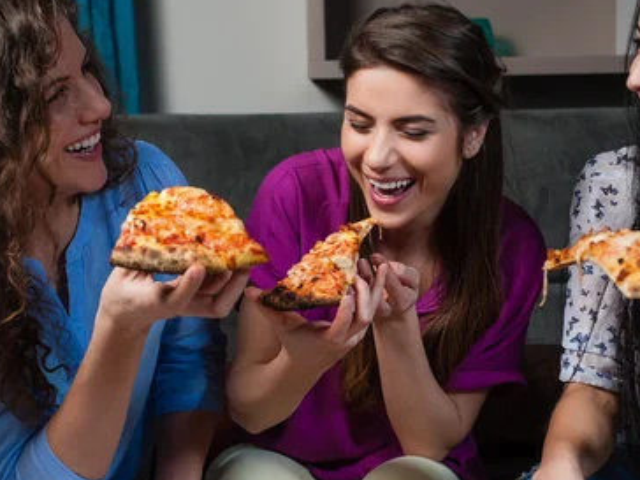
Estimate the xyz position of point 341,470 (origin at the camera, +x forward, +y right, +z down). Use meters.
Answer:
(1.82, 0.03, 0.37)

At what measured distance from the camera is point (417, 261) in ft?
6.32

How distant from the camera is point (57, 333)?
5.35 feet

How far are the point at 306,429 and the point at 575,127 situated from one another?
1.12 meters

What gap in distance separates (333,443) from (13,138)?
70 cm

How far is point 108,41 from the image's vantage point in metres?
3.19

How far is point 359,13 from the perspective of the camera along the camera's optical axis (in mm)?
3365

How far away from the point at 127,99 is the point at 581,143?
131cm

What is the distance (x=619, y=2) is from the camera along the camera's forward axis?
3.34 meters

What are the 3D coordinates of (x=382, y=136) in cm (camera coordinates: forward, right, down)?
(175, 9, -16)

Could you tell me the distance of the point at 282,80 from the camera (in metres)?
3.43

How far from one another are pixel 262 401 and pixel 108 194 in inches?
15.4

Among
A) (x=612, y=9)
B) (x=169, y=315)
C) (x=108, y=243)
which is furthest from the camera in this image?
(x=612, y=9)

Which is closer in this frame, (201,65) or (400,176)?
(400,176)

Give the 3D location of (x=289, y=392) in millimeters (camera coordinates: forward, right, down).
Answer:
(1654, -44, 220)

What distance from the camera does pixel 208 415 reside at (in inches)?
70.0

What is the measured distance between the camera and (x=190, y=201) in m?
1.49

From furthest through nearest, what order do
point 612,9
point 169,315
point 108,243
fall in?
point 612,9
point 108,243
point 169,315

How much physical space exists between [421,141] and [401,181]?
0.07 meters

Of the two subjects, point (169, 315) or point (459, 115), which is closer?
point (169, 315)

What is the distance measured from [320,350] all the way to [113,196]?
0.42 m

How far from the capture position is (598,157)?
184cm

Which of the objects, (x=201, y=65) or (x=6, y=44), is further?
(x=201, y=65)
